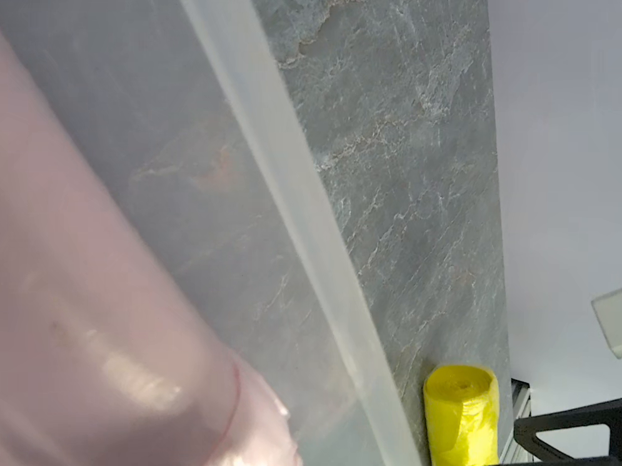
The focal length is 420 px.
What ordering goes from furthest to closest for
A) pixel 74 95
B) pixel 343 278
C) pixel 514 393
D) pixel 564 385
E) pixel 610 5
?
1. pixel 514 393
2. pixel 564 385
3. pixel 610 5
4. pixel 343 278
5. pixel 74 95

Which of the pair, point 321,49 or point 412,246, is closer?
point 321,49

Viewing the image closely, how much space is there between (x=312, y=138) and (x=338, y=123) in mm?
21

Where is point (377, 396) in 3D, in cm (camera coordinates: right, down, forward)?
(4.2, 9.4, 24.6)

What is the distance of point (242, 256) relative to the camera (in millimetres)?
172

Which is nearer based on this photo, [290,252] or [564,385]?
[290,252]

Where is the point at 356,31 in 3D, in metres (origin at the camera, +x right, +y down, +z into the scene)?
(0.024, -0.094, 0.224)

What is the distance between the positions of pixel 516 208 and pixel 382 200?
243mm

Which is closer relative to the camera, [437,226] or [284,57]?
[284,57]

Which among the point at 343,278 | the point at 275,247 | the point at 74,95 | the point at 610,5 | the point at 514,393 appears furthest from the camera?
the point at 514,393

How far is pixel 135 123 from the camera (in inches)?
5.58

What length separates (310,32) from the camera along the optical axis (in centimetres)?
19.9

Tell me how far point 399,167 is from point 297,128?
0.088 metres

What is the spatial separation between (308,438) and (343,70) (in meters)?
0.171

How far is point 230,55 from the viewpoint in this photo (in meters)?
0.168

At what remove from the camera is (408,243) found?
269 mm

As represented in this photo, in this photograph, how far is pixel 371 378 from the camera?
0.240 meters

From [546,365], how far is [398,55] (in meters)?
0.424

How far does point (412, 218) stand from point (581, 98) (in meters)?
0.213

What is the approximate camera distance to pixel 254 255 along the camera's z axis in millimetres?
176

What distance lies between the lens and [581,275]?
41.6 cm

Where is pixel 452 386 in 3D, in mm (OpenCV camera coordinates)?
(102, 102, 282)

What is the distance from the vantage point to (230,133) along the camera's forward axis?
0.168 metres
